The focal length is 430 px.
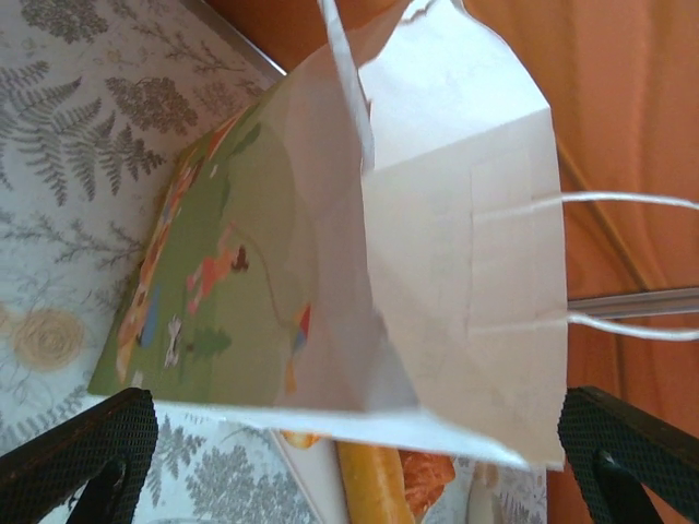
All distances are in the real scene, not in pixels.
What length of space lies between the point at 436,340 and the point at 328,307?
0.127m

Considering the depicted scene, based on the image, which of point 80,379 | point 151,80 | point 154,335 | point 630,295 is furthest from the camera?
point 630,295

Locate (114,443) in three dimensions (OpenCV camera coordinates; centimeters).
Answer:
(-4.5, 3.5, 8.0)

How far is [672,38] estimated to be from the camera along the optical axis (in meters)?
0.389

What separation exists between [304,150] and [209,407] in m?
0.115

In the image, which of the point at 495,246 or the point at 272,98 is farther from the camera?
the point at 495,246

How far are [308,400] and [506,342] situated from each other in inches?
5.35

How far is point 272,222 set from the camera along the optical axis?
0.176 m

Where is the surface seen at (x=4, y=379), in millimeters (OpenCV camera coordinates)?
(-210, 72, 257)

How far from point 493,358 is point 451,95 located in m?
0.155

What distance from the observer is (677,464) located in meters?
0.062

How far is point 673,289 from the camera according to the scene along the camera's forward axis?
2.583 feet

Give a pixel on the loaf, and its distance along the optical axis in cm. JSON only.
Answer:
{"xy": [377, 480], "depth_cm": 38.3}

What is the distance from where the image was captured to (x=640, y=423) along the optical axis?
0.236ft

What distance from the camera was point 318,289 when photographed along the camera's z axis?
0.149 m

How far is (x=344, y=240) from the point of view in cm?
13.8

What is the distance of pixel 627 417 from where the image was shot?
0.074 metres

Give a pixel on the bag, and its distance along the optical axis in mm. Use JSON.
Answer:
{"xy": [459, 218], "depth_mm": 273}

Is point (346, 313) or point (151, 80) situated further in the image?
point (151, 80)
